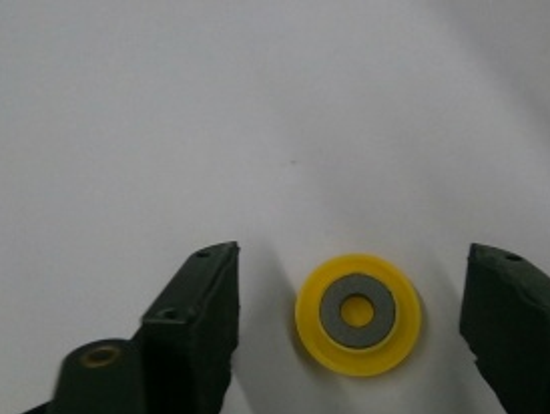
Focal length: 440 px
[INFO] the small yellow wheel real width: 3.0 cm
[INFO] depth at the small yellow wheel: 10.9 cm
